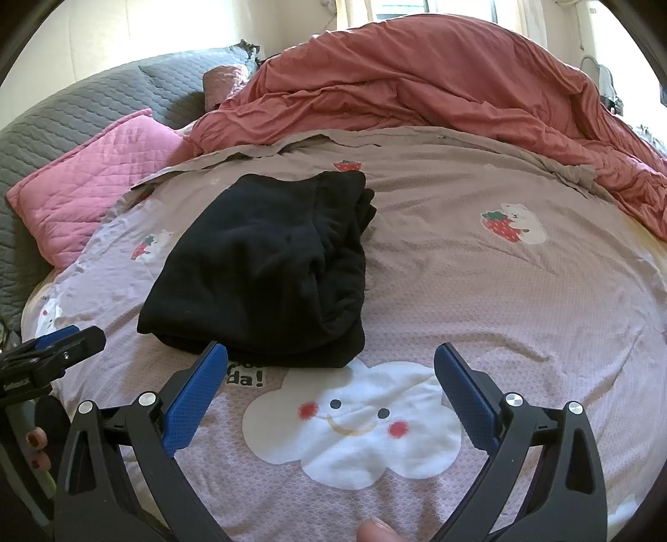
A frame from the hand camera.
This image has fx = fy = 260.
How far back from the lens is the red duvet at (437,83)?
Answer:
43.8 centimetres
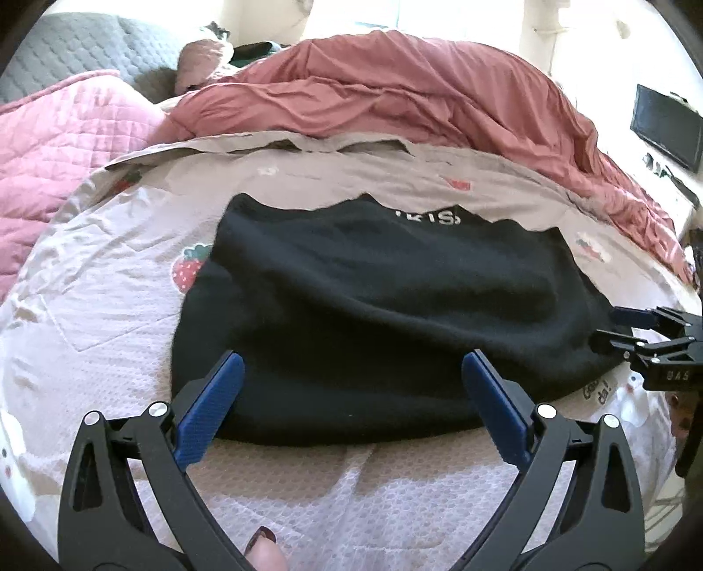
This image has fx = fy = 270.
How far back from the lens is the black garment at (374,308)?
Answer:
14.6 centimetres
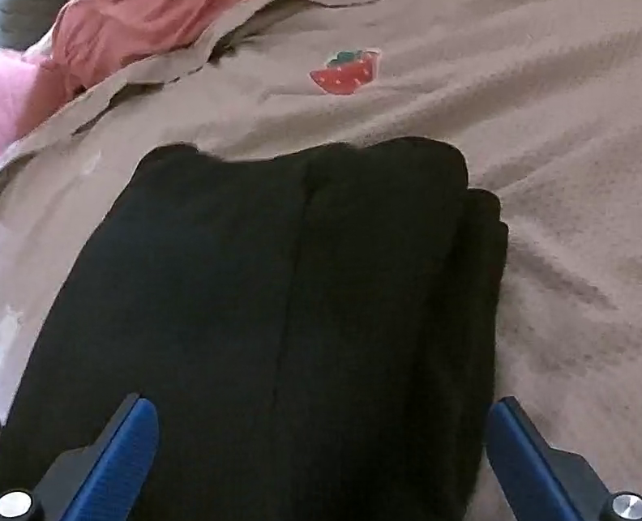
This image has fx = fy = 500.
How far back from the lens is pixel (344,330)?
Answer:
14.2 centimetres
